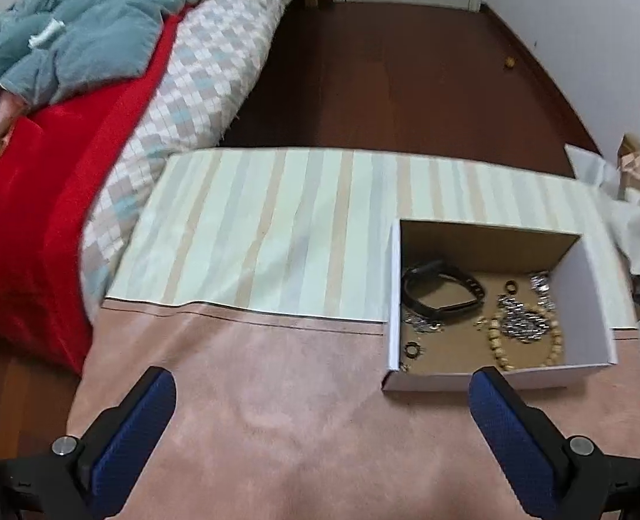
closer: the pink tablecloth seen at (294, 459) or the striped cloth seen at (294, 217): pink tablecloth
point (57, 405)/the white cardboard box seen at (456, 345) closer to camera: white cardboard box seen at (456, 345)
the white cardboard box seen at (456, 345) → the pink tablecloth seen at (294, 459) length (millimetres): 165
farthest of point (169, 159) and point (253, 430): point (169, 159)
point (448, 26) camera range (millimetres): 1605
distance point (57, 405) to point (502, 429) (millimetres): 985
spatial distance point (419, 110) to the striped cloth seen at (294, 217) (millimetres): 1019
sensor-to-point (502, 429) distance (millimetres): 86
